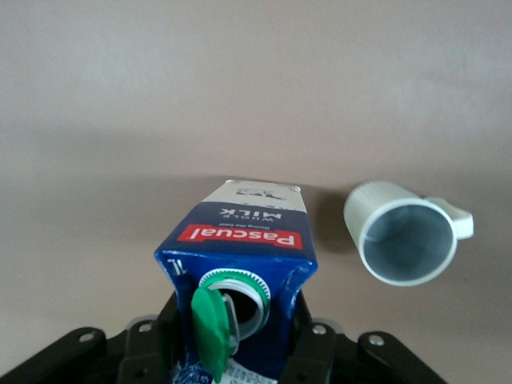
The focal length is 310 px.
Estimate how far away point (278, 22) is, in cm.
32.1
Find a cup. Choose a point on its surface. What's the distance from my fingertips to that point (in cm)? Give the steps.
Where the fingertips would meet: pixel (239, 312), depth ≈ 16.4 cm
Cup: pixel (406, 234), depth ≈ 35.1 cm
Forward = object depth - fingertip depth = 35.1 - 16.4 = 18.7 cm
Right of the fingertips ≈ 17.8 cm
Down from the fingertips ≈ -1.8 cm
Total distance = √(forward² + right² + down²) = √(18.7² + 17.8² + (-1.8)²) = 25.9 cm
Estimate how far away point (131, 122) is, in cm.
36.1
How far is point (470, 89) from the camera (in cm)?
32.3
